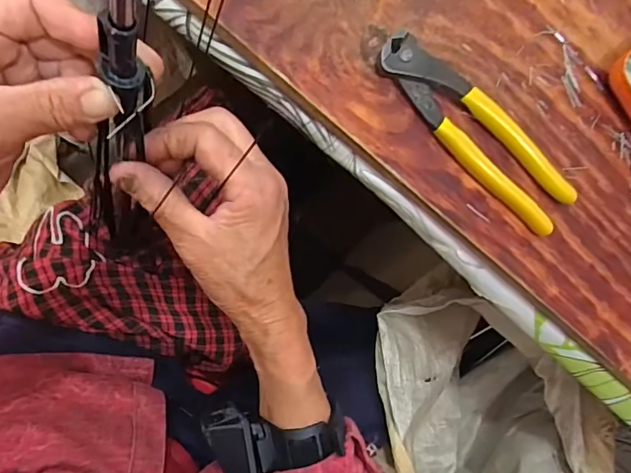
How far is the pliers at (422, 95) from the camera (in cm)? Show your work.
Edge pixels: (380, 50), (554, 225)
Physical size across the line of sight ≈ 16.5 cm
Size in pixels = sqrt((554 - 380)^2 + (225 - 50)^2) = 247 px
Focal length ≈ 480 px
Depth = focal length * physical size / size in pixels = 480 * 16.5 / 247 = 32.1 cm
